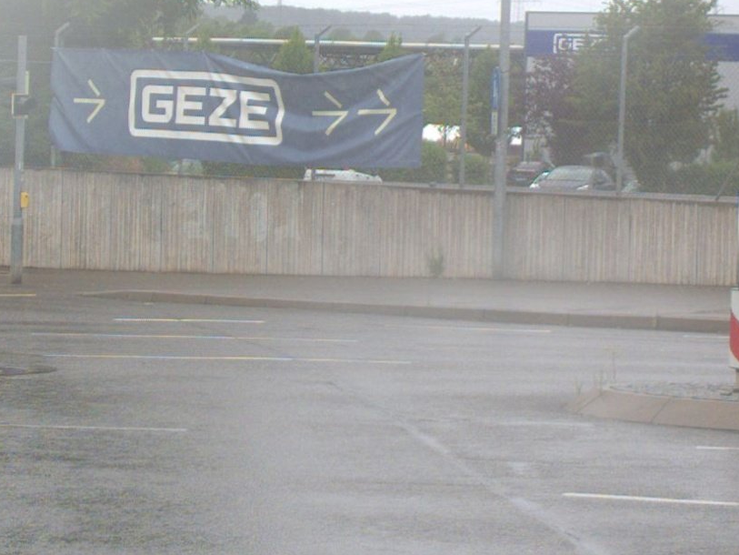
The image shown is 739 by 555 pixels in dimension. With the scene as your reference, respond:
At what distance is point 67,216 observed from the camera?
45.2 m

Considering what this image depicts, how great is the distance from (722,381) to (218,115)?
905 inches

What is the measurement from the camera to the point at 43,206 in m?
41.2

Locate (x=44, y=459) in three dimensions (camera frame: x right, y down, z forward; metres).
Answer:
(-1.72, 0.96, 16.43)

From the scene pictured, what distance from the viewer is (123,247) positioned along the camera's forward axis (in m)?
44.5

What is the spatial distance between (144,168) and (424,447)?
27585mm

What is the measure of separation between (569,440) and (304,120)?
80.7ft

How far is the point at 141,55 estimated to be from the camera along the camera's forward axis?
145 feet

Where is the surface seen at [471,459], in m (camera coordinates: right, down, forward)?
(0.54, 0.96, 16.59)

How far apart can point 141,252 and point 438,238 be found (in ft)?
18.0

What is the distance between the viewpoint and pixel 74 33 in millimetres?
49988

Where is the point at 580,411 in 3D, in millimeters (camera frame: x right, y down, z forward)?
(1356, 859, 20150)

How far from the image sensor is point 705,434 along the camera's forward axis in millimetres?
20122

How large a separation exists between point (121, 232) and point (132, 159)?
4.84 meters

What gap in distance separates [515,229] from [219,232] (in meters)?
5.24

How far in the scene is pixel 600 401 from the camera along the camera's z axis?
20421 millimetres

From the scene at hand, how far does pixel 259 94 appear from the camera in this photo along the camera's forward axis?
42.9 metres

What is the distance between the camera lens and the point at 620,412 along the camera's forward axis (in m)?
19.8

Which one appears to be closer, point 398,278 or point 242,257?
point 398,278
